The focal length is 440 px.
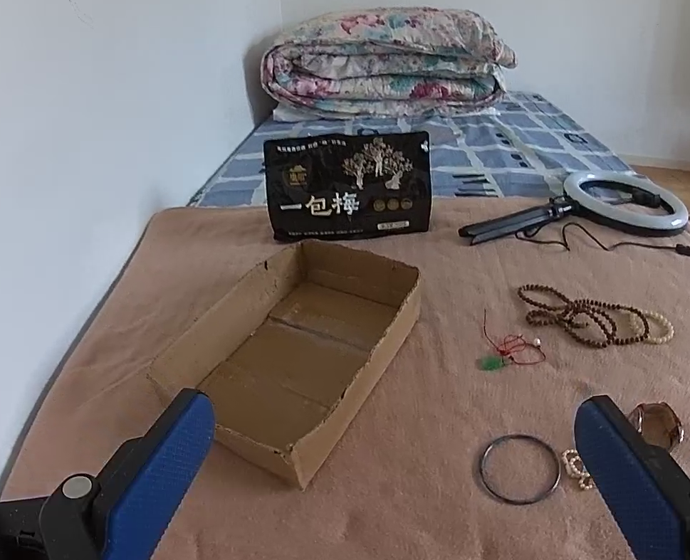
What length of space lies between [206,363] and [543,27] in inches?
66.94

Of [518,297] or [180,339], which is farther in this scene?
[518,297]

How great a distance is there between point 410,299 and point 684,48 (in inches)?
76.60

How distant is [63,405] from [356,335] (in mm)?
344

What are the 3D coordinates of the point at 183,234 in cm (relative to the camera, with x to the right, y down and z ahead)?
(-26.4, -7.2, 67.8)

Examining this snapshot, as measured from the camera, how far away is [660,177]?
154.2cm

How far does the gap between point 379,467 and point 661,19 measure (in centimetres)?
202.1

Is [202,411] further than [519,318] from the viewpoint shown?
No

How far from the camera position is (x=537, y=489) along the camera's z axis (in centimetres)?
30.1

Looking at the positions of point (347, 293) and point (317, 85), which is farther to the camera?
point (317, 85)

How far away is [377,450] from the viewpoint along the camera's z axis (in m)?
0.354

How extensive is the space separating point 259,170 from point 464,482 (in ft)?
2.590

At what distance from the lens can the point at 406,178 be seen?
605mm

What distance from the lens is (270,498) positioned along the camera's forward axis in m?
0.323

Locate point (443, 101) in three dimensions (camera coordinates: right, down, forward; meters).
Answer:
(0.283, -0.526, 1.191)

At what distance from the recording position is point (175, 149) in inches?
30.99

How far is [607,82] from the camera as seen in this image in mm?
1468

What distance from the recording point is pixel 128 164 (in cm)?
62.7

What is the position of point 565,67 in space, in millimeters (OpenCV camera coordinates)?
(877, -867, 1467)

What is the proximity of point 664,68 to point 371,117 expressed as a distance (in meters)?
1.381

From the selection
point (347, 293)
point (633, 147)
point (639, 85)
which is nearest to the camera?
point (347, 293)

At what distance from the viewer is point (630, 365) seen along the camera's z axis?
1.273ft

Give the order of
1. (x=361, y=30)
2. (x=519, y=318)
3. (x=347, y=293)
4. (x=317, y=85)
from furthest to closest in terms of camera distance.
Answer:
(x=317, y=85)
(x=361, y=30)
(x=347, y=293)
(x=519, y=318)
